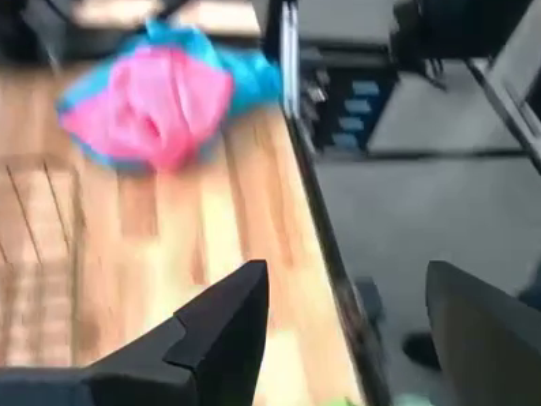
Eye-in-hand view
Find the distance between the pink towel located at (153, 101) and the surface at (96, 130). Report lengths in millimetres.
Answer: My estimate is 77 millimeters.
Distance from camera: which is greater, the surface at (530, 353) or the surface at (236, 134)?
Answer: It's the surface at (236, 134).
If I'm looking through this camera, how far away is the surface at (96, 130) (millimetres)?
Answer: The camera is 557 millimeters from the surface at (96, 130).
